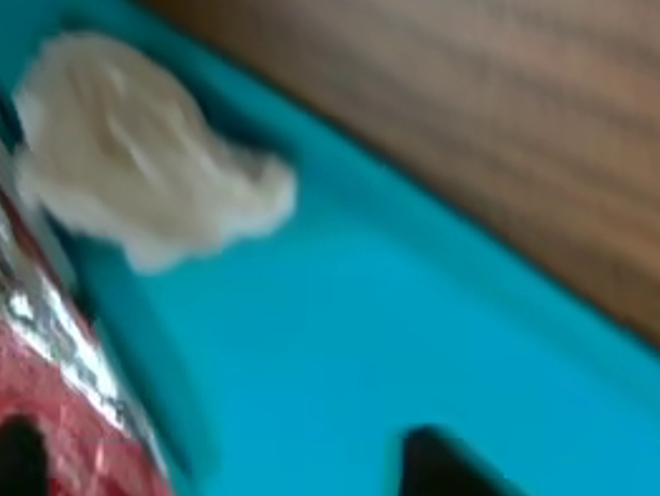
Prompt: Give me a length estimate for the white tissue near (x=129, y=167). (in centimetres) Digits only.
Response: 5.1

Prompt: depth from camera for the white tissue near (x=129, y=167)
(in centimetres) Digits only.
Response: 14.7

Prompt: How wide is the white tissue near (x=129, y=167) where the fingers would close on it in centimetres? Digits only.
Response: 3.1

